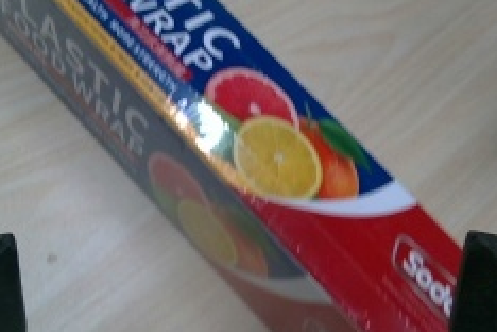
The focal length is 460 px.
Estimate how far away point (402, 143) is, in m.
0.237
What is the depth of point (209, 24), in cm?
16.1
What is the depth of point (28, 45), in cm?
18.6
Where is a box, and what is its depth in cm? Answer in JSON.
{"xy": [304, 224], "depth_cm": 14.3}
